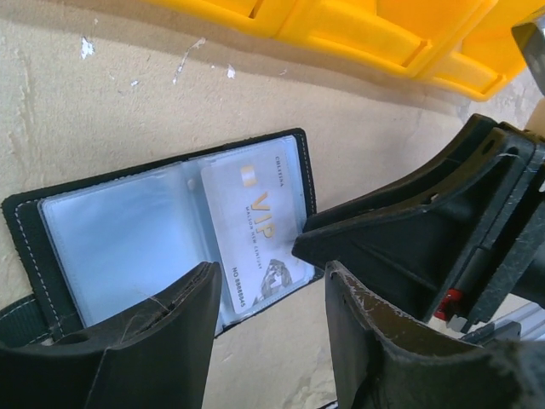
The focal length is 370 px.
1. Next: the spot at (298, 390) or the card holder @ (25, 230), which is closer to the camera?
The card holder @ (25, 230)
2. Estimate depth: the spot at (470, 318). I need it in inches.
6.6 in
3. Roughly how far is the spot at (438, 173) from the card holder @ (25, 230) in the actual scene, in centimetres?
19.3 cm
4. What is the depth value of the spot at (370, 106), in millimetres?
274 mm
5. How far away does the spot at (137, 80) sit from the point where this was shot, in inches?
6.9 in
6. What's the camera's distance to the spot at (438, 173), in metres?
0.191 m
